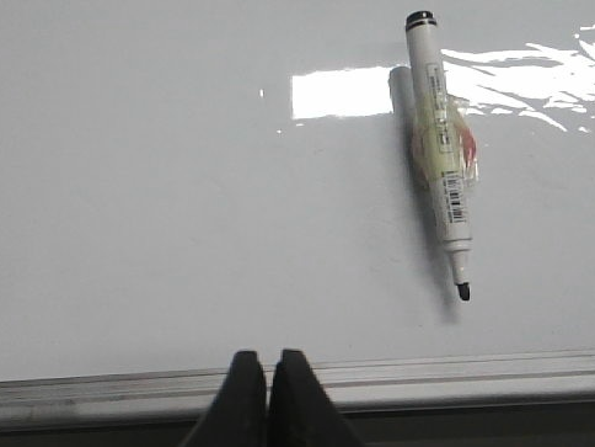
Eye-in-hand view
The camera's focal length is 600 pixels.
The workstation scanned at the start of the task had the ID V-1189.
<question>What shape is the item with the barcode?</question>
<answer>A long, thin cylinder</answer>
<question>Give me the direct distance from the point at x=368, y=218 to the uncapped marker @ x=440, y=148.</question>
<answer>About 47 mm</answer>
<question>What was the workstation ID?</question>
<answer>V-1189</answer>
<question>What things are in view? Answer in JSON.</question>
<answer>["whiteboard", "marker", "translucent yellow and red item behind the marker", "metal rail", "dark gripper jaws"]</answer>
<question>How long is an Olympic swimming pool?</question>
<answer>50 metres</answer>
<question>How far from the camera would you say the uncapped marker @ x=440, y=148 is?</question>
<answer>About 279 mm</answer>
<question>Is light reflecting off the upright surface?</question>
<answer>Yes, there are bright reflections on it.</answer>
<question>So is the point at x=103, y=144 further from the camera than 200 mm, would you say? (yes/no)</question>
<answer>Yes</answer>
